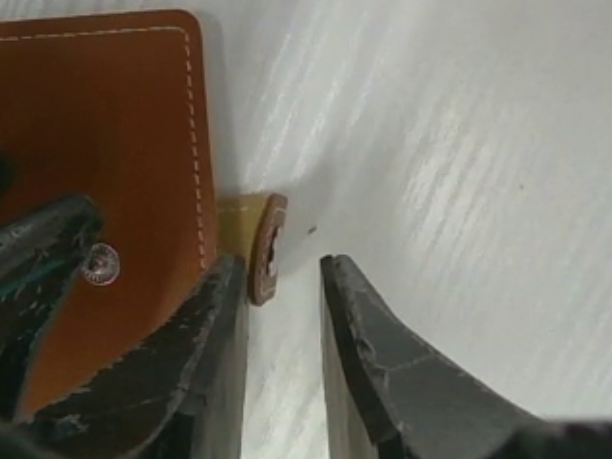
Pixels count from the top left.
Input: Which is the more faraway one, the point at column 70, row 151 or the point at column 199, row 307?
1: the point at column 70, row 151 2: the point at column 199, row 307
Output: 1
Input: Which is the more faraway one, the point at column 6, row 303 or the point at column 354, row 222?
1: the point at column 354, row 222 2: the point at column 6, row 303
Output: 1
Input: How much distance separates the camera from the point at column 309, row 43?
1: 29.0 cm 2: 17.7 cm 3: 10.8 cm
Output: 2
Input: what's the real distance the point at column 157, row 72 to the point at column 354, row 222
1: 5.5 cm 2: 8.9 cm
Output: 1
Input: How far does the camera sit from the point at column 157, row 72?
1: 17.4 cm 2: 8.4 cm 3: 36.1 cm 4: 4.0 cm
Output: 1
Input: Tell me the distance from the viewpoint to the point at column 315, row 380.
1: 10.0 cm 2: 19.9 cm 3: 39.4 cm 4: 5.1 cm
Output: 2
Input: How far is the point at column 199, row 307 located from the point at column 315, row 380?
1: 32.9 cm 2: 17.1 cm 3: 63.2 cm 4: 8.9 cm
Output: 4
